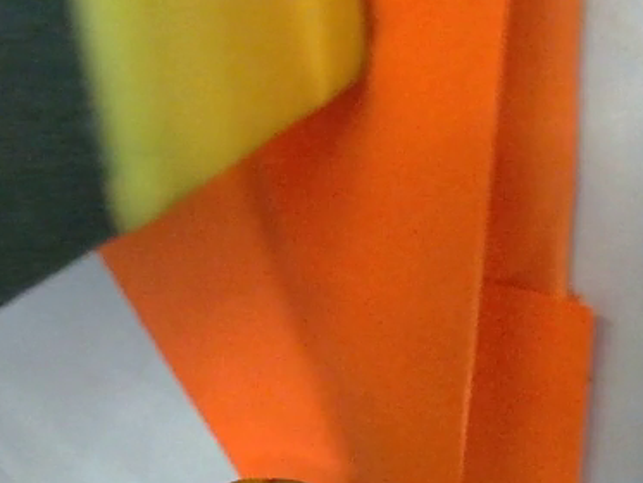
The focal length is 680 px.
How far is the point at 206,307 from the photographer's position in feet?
0.382

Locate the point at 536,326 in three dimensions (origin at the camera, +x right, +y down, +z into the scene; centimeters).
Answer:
(2.5, 1.0, 8.0)

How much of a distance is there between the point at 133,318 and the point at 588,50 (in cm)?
9.5

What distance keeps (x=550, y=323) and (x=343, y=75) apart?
3.7cm

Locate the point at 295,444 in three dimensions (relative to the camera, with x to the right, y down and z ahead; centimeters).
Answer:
(-0.4, 3.4, 11.1)

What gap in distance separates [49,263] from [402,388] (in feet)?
0.172

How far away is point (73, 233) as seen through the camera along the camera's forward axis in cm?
6.0

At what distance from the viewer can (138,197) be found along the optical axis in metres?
0.061

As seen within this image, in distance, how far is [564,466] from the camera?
8.2 centimetres

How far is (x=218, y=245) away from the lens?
111mm

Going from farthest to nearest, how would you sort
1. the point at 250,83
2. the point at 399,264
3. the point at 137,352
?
the point at 137,352
the point at 399,264
the point at 250,83

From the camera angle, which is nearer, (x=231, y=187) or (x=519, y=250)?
(x=519, y=250)

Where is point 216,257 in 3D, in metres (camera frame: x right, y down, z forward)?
(-0.018, 0.003, 0.112)

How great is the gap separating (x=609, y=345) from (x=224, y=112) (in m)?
0.049

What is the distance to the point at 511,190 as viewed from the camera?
7.8 cm

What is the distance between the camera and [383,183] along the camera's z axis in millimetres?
88

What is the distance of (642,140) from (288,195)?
0.046 metres

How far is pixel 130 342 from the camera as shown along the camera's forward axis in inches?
5.29

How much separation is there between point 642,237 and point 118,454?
0.121m

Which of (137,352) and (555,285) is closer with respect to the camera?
(555,285)

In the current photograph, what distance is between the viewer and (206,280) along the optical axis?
115 mm

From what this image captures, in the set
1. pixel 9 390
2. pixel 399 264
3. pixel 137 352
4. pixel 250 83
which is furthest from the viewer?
pixel 9 390

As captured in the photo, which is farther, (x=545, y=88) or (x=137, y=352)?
(x=137, y=352)
